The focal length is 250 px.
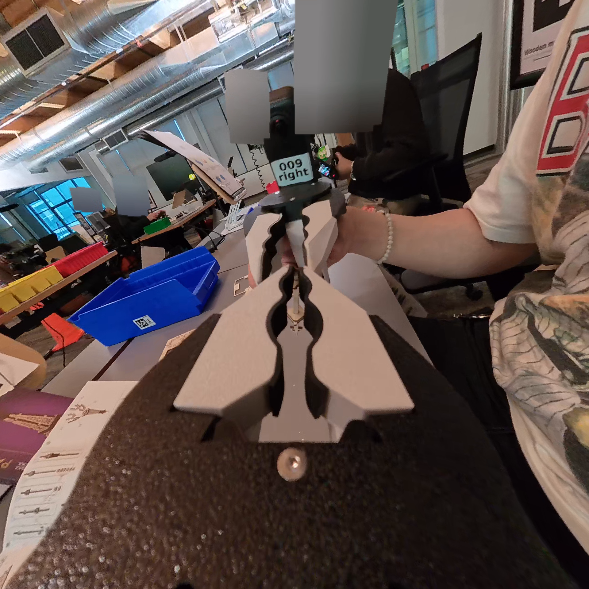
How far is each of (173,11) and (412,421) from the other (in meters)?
4.271

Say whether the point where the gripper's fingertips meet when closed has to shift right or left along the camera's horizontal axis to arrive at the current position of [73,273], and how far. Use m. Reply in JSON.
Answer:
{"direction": "left", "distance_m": 1.513}

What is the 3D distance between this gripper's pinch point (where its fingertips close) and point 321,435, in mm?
179

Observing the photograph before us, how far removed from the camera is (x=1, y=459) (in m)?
0.264

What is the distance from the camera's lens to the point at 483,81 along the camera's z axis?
9.280ft

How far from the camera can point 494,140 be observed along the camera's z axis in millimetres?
3063

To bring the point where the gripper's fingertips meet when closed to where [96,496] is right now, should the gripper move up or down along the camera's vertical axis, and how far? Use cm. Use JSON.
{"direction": "down", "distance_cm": 5.4}

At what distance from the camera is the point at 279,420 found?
10.73 inches

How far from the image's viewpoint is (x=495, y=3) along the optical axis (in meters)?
2.563

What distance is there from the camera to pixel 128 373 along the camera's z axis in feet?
1.527

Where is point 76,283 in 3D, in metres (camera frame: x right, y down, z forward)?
(-1.648, -0.082, 1.869)

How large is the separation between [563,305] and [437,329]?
0.180m

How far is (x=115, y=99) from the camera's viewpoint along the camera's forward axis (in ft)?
15.467

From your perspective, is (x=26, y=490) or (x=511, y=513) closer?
(x=511, y=513)

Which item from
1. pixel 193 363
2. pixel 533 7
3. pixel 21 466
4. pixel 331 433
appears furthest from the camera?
pixel 533 7

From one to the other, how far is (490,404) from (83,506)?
13.02 inches

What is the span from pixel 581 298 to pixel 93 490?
0.283 metres

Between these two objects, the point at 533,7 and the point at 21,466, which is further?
the point at 533,7

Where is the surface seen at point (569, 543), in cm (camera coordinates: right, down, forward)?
(19.7, 17.8, 17.7)

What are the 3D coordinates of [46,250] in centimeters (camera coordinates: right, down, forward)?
(-391.1, -68.9, 389.6)

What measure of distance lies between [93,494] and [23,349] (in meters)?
0.505

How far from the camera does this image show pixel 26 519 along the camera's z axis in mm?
239

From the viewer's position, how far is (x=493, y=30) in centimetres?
264.6

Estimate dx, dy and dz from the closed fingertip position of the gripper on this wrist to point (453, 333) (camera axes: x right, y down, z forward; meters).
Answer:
(0.225, 0.069, 0.196)

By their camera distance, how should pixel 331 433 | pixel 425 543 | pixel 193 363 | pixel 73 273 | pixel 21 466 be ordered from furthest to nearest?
1. pixel 73 273
2. pixel 21 466
3. pixel 331 433
4. pixel 193 363
5. pixel 425 543

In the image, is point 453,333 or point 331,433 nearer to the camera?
point 331,433

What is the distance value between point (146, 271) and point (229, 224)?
0.650 m
